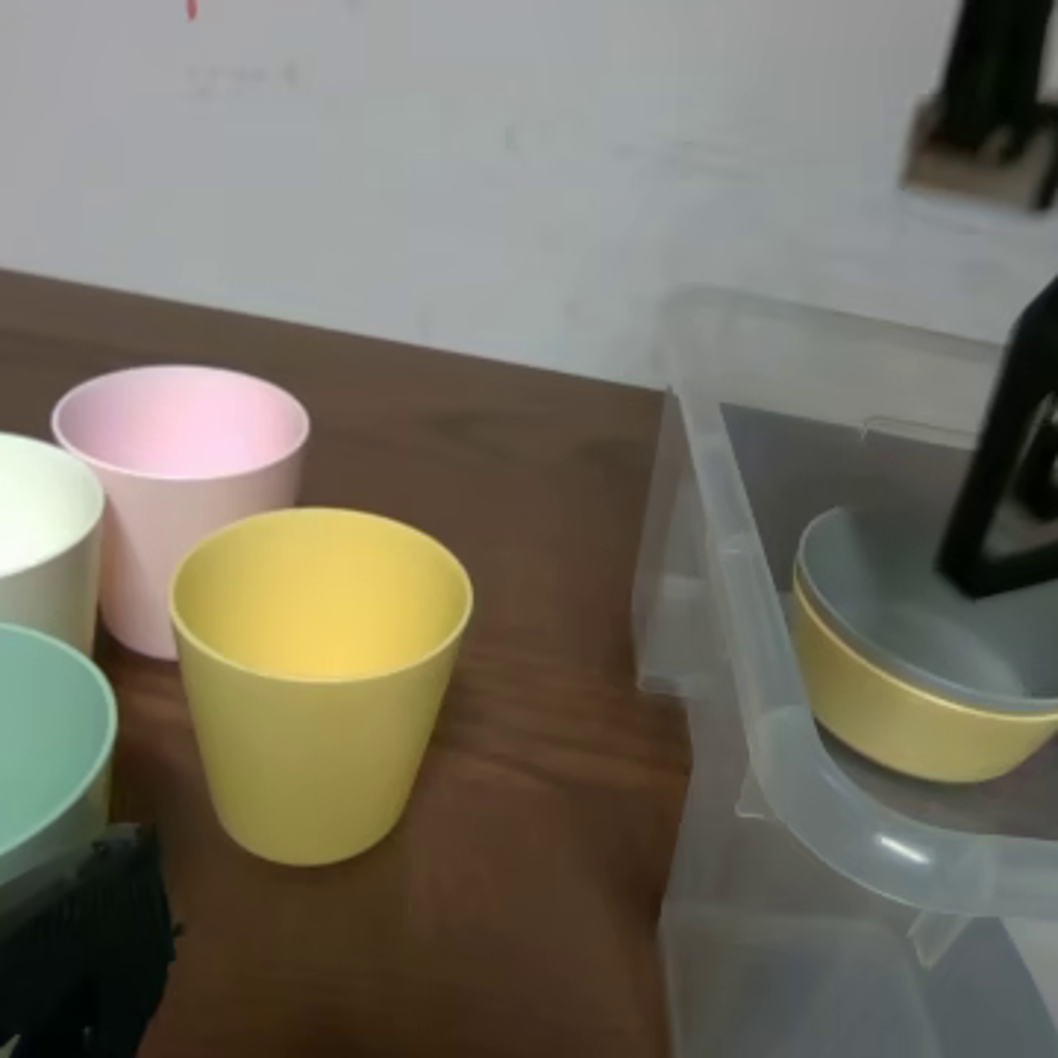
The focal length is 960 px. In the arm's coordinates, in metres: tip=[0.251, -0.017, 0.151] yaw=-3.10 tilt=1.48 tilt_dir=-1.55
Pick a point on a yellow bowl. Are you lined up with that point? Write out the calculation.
Yellow bowl: pixel (909, 730)
Going straight down, the gripper lands: below the image
Error right in the image ≈ 0.135 m
Error up in the image ≈ 0.180 m
Image right, in the arm's axes = (cos(yaw), sin(yaw)) = (cos(-3.10), sin(-3.10)) = (-0.999, -0.042)
Image up, in the arm's axes = (-sin(yaw), cos(yaw)) = (0.042, -0.999)
Move = error right × image right + error up × image up = 0.135 × (-0.999, -0.042) + 0.180 × (0.042, -0.999) = (-0.127, -0.185) m
New position = tip + move = (0.251, -0.017) + (-0.127, -0.185) = (0.124, -0.202) m
Distance to move = √((-0.127)² + (-0.185)²) = 0.224 m
Lined up (within 0.02 m)? 0.224 ≥ 0.02, so no
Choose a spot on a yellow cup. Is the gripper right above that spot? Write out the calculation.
Yellow cup: pixel (321, 601)
Going straight down, the gripper lands: below the image
Error right in the image ≈ -0.064 m
Error up in the image ≈ 0.174 m
Image right, in the arm's axes = (cos(yaw), sin(yaw)) = (cos(-3.10), sin(-3.10)) = (-0.999, -0.042)
Image up, in the arm's axes = (-sin(yaw), cos(yaw)) = (0.042, -0.999)
Move = error right × image right + error up × image up = -0.064 × (-0.999, -0.042) + 0.174 × (0.042, -0.999) = (0.071, -0.171) m
New position = tip + move = (0.251, -0.017) + (0.071, -0.171) = (0.322, -0.188) m
Distance to move = √(0.071² + (-0.171)²) = 0.185 m
Lined up (within 0.02 m)? 0.185 ≥ 0.02, so no
